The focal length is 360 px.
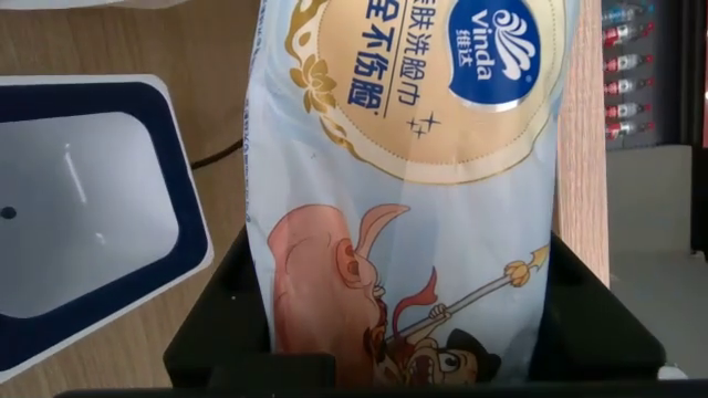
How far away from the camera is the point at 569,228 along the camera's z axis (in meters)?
0.205

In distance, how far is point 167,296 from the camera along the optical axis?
0.232m

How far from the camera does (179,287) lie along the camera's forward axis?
24.0 centimetres

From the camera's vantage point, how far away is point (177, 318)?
23.7 cm

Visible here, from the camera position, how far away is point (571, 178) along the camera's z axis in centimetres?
19.9

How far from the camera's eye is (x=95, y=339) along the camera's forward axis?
190 millimetres

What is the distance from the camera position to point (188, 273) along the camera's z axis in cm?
24.8
